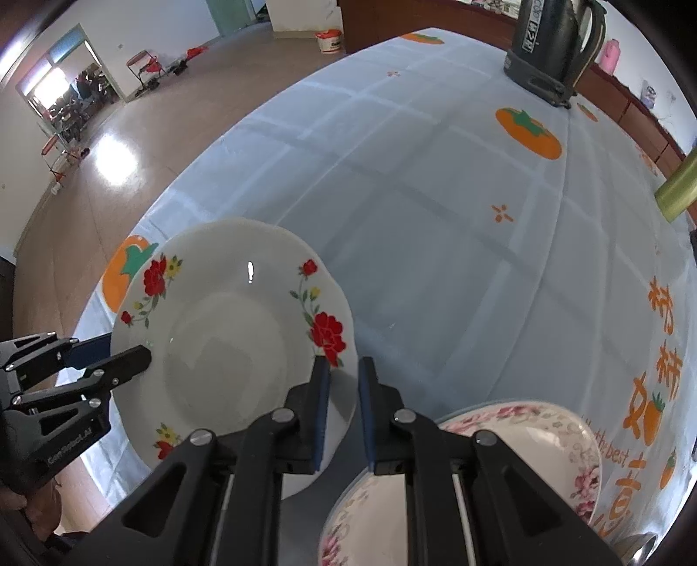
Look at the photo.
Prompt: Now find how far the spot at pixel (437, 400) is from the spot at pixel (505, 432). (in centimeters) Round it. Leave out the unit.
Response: 5

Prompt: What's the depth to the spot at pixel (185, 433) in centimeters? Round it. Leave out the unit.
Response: 14

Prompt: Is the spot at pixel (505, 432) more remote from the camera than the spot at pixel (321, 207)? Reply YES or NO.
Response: NO.

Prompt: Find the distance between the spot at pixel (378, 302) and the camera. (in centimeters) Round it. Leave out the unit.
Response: 16

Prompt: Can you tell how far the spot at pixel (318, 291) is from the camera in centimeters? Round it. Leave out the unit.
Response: 14

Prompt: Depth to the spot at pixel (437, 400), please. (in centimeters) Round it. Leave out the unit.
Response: 14

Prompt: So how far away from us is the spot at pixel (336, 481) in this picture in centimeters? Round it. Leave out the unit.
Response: 13

